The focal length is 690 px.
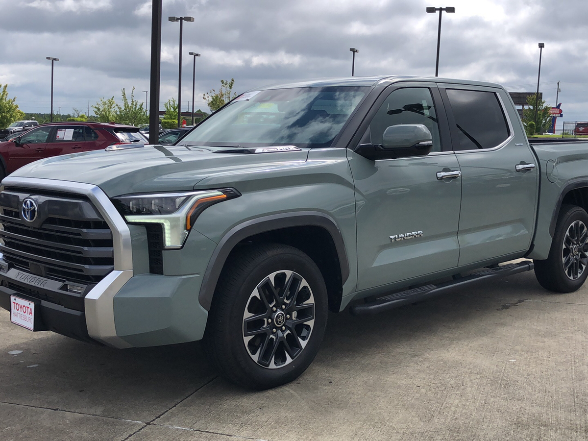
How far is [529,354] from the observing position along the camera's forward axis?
467 centimetres

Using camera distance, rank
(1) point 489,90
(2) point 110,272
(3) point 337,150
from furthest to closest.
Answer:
(1) point 489,90 → (3) point 337,150 → (2) point 110,272

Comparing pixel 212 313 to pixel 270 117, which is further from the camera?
pixel 270 117

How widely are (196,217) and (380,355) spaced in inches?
72.0

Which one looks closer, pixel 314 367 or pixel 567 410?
pixel 567 410

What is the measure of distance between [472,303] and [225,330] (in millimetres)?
3142

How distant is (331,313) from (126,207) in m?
2.78

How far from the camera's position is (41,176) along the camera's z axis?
154 inches

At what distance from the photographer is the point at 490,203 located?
205 inches

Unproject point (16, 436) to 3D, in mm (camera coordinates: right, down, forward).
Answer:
(-1353, 1056, 3430)

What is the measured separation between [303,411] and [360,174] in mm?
1490

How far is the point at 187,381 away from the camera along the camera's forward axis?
4203mm

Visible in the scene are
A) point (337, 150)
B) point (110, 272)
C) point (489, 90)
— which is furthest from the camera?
point (489, 90)

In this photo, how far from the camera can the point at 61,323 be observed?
3634 millimetres

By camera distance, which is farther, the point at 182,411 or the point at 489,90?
the point at 489,90

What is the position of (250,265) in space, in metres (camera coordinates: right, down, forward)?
(-0.24, 0.24, 3.76)

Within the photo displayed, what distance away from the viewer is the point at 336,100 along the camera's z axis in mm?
4757

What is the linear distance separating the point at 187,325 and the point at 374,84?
221cm

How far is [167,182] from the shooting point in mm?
3558

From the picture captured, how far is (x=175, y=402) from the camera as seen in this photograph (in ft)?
12.7

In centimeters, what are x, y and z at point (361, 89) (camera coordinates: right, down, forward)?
(47, -90, 475)

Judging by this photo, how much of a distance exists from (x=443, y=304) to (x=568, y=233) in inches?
53.2

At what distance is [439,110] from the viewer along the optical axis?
202 inches
